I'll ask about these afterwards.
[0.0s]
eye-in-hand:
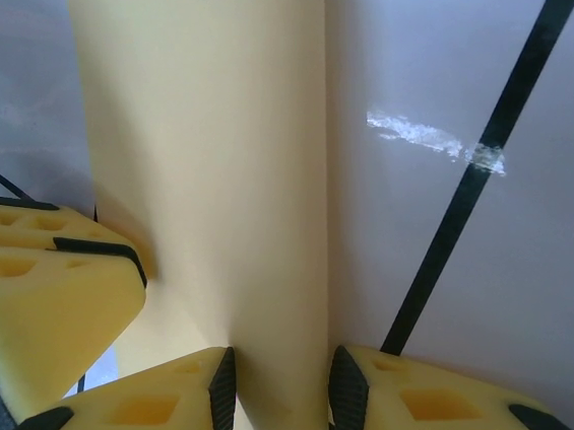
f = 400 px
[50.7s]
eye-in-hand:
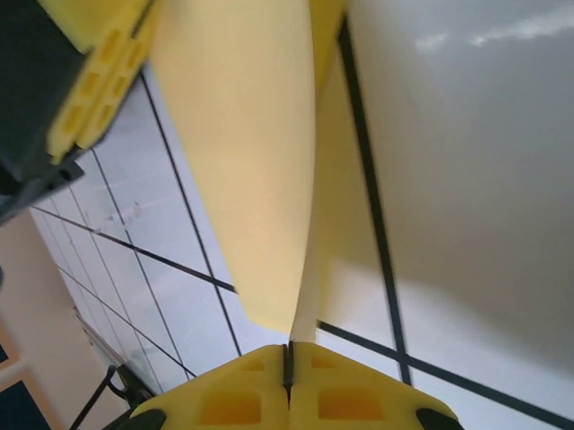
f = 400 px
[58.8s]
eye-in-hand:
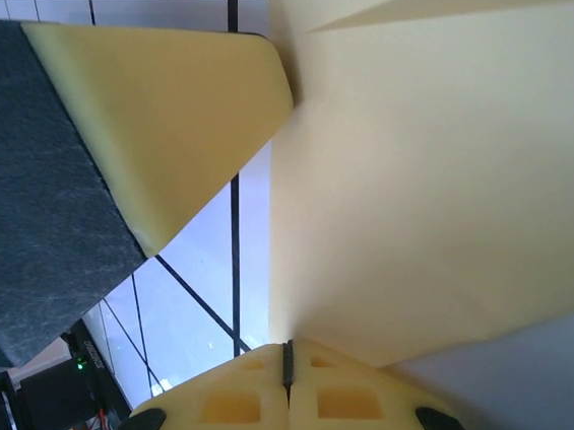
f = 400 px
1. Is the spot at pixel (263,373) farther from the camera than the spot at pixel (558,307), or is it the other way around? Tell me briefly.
The spot at pixel (263,373).
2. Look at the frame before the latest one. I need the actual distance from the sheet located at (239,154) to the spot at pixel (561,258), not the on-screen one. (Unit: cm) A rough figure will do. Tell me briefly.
Somewhere around 9 centimetres.
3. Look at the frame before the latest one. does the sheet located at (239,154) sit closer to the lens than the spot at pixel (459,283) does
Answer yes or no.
no
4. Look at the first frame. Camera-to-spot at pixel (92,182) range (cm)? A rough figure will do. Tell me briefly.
Somewhere near 13 centimetres.
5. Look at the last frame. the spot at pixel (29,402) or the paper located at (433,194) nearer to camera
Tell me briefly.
I'd say the paper located at (433,194).
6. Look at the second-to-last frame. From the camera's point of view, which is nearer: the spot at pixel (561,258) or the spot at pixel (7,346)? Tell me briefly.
The spot at pixel (561,258) is the nearer one.
